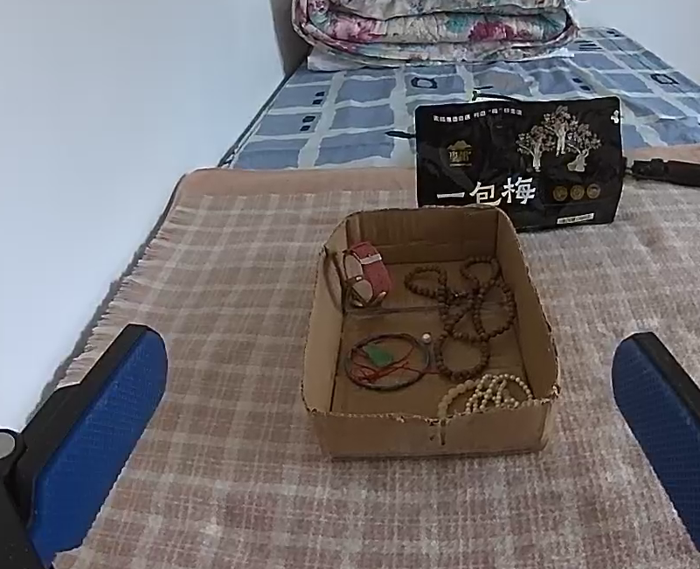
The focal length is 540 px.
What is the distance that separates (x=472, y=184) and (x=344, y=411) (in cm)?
29.0

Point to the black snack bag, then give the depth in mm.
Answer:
(517, 174), 560 mm

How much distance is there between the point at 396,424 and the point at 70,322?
35.9cm

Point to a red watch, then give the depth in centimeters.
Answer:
[367, 272], 47.4 centimeters

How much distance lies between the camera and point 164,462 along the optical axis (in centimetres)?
38.9

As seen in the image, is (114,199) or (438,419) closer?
(438,419)

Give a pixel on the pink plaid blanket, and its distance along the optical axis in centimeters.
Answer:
(382, 546), 32.6 centimeters

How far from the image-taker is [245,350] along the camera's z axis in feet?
1.583

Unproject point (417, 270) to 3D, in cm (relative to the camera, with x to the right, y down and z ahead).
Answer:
(6.7, -1.4, 53.6)

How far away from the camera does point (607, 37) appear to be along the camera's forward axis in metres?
1.403

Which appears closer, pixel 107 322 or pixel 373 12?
pixel 107 322

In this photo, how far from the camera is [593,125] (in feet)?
1.744

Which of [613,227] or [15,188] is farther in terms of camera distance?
[613,227]

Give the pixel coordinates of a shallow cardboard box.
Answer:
(432,419)

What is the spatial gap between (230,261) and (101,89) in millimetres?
246

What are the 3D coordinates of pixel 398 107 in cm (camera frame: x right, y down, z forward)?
(9.3, -34.4, 100.7)

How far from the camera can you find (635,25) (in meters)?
1.518

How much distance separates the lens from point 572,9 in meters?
1.130

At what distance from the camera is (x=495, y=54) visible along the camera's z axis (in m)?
1.215

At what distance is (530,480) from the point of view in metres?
0.347

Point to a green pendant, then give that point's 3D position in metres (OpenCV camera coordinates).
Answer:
[387, 357], at (0.031, 0.063, 0.455)

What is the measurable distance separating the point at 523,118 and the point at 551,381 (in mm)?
311
